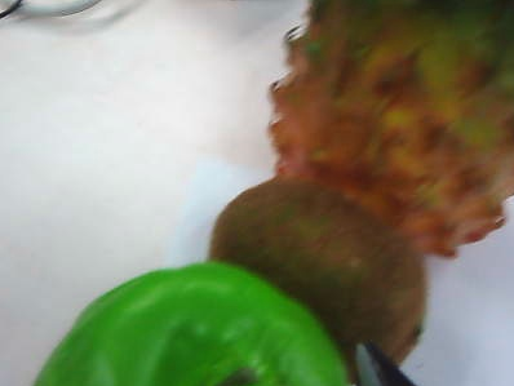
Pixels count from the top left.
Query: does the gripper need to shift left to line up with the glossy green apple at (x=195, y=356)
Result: No.
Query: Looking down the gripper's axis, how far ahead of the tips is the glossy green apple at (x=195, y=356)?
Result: 0.022m.
